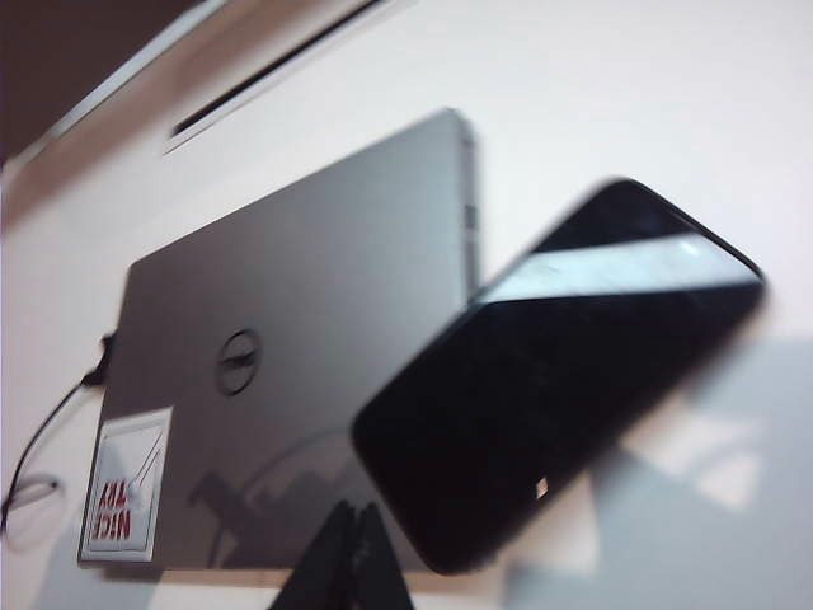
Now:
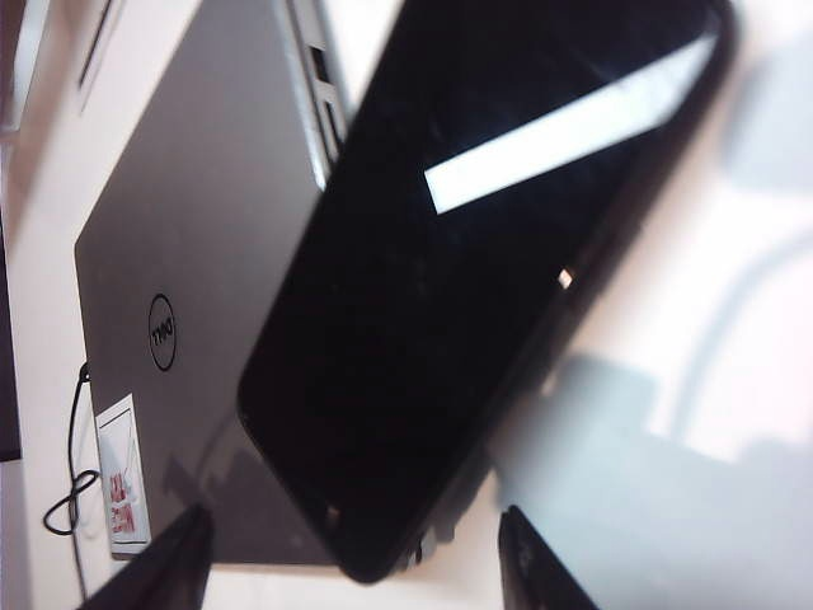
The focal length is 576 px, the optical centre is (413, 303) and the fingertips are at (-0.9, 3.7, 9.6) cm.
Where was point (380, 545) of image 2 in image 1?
[465, 546]
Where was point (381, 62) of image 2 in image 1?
[538, 247]
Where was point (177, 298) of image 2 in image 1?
[267, 337]
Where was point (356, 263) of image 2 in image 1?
[489, 352]
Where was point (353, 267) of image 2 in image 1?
[486, 354]
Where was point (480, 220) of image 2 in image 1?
[595, 348]
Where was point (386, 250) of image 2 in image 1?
[516, 350]
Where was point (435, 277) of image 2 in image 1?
[553, 375]
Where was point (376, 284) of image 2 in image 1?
[503, 369]
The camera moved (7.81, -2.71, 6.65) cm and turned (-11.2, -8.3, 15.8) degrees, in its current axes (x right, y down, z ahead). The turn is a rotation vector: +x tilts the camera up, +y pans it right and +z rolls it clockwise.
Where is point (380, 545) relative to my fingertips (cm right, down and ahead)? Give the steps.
In image 1: (465, 546)
Lens distortion: small
Corrected for the turn = (465, 546) rotated by (11.2, 8.3, -15.8) degrees = (593, 395)
Disparity in x = 593 - 380 = 213 px
Pixels from centre = 593 - 413 = 180 px
Depth = (focal length * move right - pixels from centre * move ahead) / disparity = (576 * 7.81 - 180 * 6.65) / 213 = (4498.56 - 1197) / 213 = 3301.56 / 213 = 15.5 cm
Right of the camera = (x - centre x) * depth / focal length = (380 - 413) * 15.5 / 576 = -0.9 cm
Down from the camera = (y - centre y) * depth / focal length = (545 - 303) * 15.5 / 576 = 6.5 cm
From the fingertips = (right, down, depth) - fingertips = (-0.9, 6.5, 15.5) - (-0.9, 3.7, 9.6) = (0.0, 2.8, 5.9) cm
Between the fingers? no
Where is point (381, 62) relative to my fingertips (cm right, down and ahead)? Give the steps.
In image 1: (538, 247)
Lens distortion: small
Corrected for the turn = (538, 247) rotated by (11.2, 8.3, -15.8) degrees = (598, 78)
Disparity in x = 598 - 381 = 217 px
Pixels from centre = 598 - 413 = 185 px
Depth = (focal length * move right - pixels from centre * move ahead) / disparity = (576 * 7.81 - 185 * 6.65) / 217 = (4498.56 - 1230.25) / 217 = 3268.31 / 217 = 15.1 cm
Right of the camera = (x - centre x) * depth / focal length = (381 - 413) * 15.1 / 576 = -0.8 cm
Down from the camera = (y - centre y) * depth / focal length = (62 - 303) * 15.1 / 576 = -6.3 cm
From the fingertips = (right, down, depth) - fingertips = (-0.8, -6.3, 15.1) - (-0.9, 3.7, 9.6) = (0.1, -10.0, 5.5) cm
Between the fingers? no
